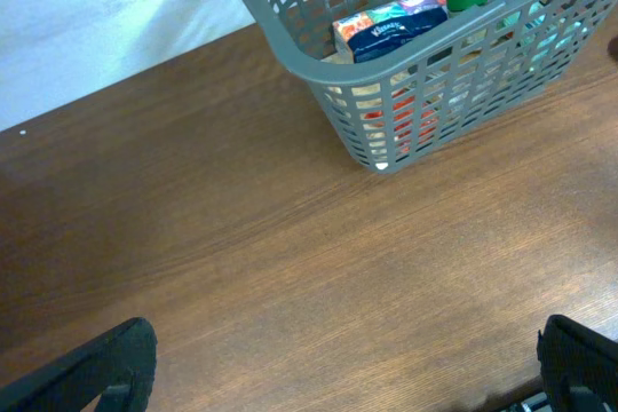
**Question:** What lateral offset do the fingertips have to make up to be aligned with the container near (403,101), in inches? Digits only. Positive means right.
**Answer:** +1.7

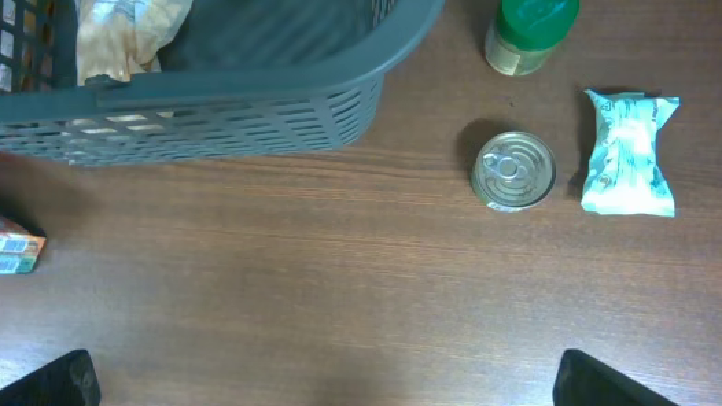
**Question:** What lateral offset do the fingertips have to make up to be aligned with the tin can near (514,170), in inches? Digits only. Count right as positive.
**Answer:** +7.0

